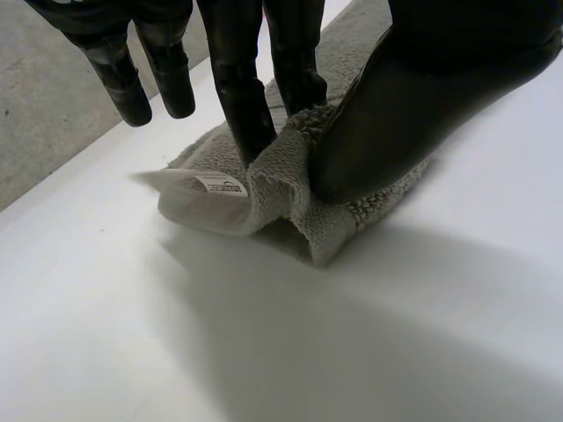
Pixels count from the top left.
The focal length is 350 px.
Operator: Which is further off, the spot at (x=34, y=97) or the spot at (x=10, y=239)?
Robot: The spot at (x=34, y=97).
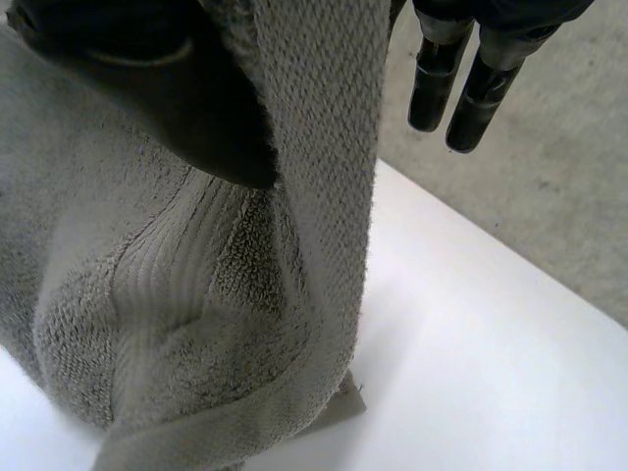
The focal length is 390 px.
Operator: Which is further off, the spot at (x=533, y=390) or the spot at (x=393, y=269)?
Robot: The spot at (x=393, y=269).
